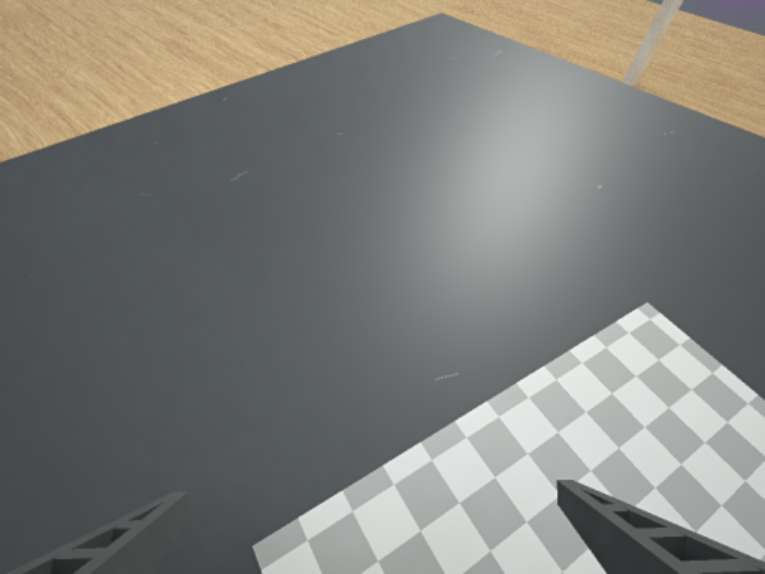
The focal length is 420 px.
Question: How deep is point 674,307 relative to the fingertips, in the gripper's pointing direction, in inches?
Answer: 3.7

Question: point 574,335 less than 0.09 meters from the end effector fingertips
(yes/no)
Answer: No

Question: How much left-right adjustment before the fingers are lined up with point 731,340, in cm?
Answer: 17.7 to the right

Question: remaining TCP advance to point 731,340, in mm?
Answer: 82

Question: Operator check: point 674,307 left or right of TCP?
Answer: right

